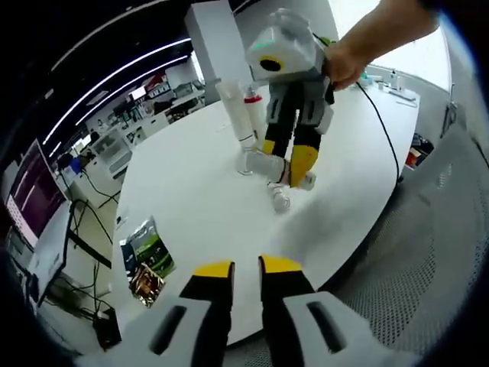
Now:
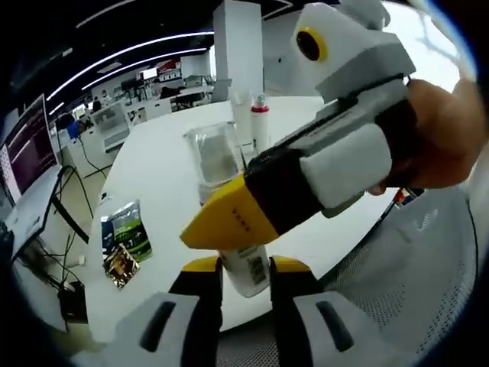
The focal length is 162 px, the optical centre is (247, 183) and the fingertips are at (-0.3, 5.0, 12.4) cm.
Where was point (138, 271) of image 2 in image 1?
[164, 286]
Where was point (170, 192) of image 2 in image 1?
[182, 202]
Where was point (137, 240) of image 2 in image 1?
[158, 256]
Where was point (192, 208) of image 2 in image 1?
[206, 213]
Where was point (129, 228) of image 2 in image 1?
[148, 246]
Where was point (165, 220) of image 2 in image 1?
[182, 230]
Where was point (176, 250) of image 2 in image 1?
[196, 258]
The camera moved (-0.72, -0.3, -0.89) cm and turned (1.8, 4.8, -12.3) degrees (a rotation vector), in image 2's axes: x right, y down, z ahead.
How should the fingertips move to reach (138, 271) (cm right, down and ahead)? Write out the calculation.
Match in image 1: (164, 286)
Lens distortion: too large to triangulate
Depth by eye ≈ 18.4 cm
Right of the camera ≈ -17.2 cm
Down from the camera ≈ 13.8 cm
From the fingertips = (right, down, depth) - fingertips = (-17.2, 13.8, 18.4) - (-0.3, 5.0, 12.4) = (-16.9, 8.8, 6.0) cm
Between the fingers? no
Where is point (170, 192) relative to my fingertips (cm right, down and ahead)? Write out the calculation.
Match in image 1: (182, 202)
Lens distortion: small
Without the rotation = (182, 202) rotated by (-1.8, -4.8, 12.3) degrees = (162, 192)
Disparity in x = 162 - 170 = -8 px, too small to triangulate
Depth by eye ≈ 32.7 cm
Right of the camera ≈ -16.8 cm
Down from the camera ≈ 1.9 cm
From the fingertips = (right, down, depth) - fingertips = (-16.8, 1.9, 32.7) - (-0.3, 5.0, 12.4) = (-16.5, -3.1, 20.3) cm
Between the fingers? no
